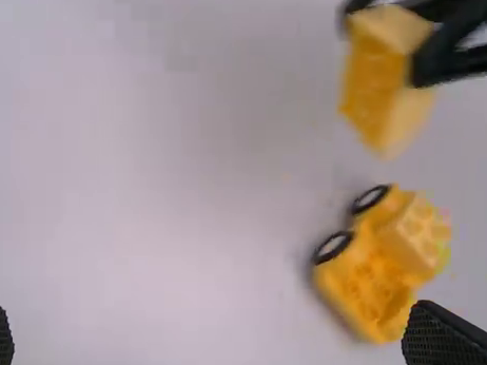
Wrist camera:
For the arm to point straight at the studded yellow block near column 386, row 110, its up/down shift in the gripper's own frame is 3cm up.
The approach depth from the fingertips to the studded yellow block near column 386, row 110 is about 7cm.
Aligning the TCP with the studded yellow block near column 386, row 110 requires a shift to the right.
